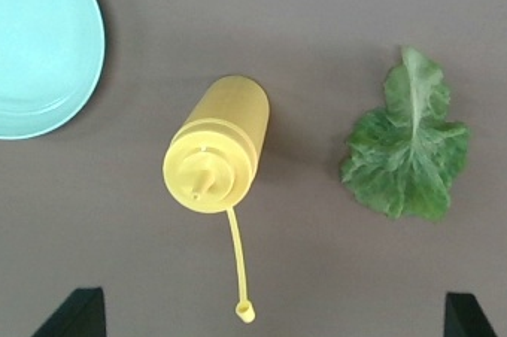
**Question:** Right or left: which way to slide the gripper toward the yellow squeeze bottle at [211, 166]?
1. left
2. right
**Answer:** 1

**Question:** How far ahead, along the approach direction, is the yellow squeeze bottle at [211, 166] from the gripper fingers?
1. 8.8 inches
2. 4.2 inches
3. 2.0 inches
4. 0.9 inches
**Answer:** 1

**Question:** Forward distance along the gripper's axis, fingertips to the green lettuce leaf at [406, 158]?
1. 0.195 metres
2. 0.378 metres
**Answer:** 2

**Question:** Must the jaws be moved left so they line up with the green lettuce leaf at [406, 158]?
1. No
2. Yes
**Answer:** 1

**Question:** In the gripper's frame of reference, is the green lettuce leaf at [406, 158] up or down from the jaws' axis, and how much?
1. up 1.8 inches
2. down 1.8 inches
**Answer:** 2

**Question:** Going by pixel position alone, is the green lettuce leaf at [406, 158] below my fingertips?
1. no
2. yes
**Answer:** 1

